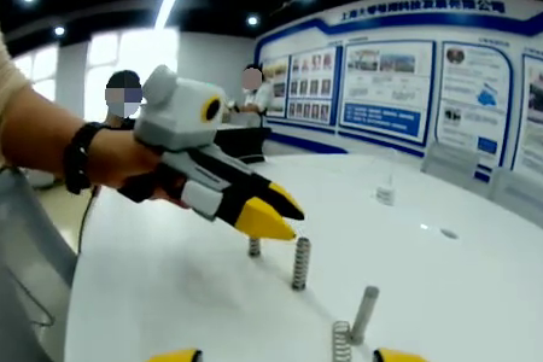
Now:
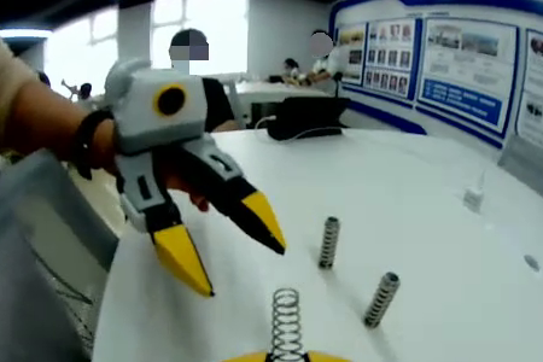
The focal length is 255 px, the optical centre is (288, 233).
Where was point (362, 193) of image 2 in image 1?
hidden
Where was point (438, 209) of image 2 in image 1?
[352, 207]
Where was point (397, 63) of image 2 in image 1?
[318, 92]
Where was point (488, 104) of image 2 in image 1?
[407, 118]
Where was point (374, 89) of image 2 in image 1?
[297, 120]
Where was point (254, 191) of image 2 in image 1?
moved
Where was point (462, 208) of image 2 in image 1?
[376, 203]
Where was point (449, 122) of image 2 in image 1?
[371, 141]
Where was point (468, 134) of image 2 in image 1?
[390, 149]
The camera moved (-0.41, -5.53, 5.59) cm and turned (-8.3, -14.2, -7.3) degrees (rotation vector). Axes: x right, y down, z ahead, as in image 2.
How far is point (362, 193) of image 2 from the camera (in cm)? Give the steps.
In image 1: hidden, so can't triangulate
Estimated depth ≈ 40.6 cm
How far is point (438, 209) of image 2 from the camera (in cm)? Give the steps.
In image 1: (352, 207)
Lens distortion: too large to triangulate
Estimated depth ≈ 38.5 cm
